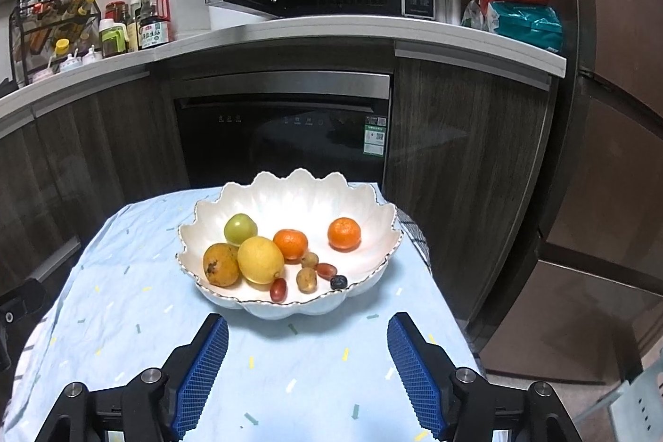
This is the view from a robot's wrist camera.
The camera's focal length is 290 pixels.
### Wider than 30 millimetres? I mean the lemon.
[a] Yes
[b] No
a

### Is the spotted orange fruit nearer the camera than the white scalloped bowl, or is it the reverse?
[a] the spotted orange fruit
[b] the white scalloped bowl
a

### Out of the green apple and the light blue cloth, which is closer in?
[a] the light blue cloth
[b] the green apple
a

